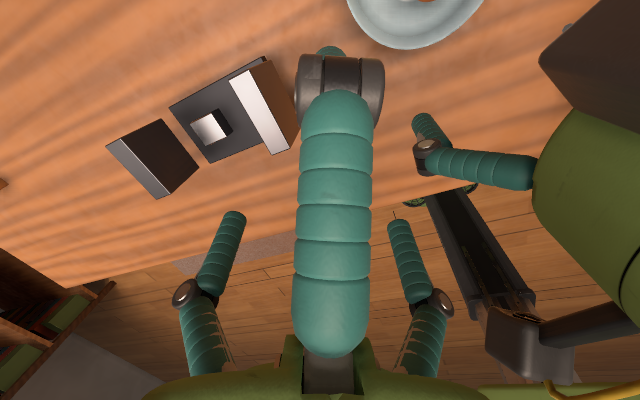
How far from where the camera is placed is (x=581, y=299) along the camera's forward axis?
187.7cm

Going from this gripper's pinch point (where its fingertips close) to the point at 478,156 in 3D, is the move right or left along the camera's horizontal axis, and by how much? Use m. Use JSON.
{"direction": "right", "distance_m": 0.066}

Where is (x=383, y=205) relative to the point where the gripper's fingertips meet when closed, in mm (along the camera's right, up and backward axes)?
(140, -21, -405)

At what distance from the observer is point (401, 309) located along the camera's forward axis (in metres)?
2.23

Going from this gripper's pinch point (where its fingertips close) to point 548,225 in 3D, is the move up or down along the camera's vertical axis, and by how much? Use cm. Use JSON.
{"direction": "down", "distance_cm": 1.7}

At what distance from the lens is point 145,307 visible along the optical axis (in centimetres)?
279.2

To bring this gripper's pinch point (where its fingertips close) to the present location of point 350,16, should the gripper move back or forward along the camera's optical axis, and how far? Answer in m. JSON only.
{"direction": "forward", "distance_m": 0.217}

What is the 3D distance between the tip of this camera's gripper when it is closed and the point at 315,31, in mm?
338

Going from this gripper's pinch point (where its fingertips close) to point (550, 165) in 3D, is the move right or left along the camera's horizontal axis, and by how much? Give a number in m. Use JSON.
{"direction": "right", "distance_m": 0.070}

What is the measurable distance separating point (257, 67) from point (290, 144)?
0.313 feet

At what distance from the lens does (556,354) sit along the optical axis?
10.2cm

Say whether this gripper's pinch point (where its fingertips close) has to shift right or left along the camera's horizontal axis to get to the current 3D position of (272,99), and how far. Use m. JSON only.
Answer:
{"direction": "left", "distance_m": 0.059}

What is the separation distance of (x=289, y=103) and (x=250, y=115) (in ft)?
0.27

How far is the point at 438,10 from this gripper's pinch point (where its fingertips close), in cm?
34.7

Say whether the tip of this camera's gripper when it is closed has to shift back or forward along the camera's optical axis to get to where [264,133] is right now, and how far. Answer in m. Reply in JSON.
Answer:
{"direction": "forward", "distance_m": 0.172}

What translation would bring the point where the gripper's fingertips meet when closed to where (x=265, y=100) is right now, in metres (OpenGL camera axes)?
(-0.063, 0.107, -0.149)

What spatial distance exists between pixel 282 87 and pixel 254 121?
0.09 metres

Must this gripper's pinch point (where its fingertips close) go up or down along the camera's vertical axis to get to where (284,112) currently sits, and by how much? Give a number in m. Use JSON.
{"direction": "up", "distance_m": 0.109}

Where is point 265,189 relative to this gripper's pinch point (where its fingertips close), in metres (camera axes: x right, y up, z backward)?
(-0.124, 0.015, -0.416)

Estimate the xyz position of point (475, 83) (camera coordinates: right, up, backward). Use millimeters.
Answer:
(244, 183, -379)
